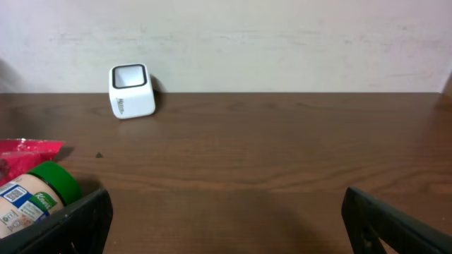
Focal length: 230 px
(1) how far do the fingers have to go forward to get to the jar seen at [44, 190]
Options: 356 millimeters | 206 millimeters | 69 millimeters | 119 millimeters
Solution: 119 millimeters
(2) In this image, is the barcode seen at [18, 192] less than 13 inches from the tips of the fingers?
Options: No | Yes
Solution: Yes
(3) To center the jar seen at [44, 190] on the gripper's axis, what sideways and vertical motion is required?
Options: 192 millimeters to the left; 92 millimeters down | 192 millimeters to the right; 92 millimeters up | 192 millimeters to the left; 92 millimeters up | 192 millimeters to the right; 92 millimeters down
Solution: 192 millimeters to the left; 92 millimeters down
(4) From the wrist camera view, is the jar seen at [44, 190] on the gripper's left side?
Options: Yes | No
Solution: Yes
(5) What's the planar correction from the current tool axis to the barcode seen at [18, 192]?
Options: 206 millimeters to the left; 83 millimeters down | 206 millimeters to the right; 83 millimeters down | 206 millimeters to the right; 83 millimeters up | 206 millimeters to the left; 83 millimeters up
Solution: 206 millimeters to the left; 83 millimeters down
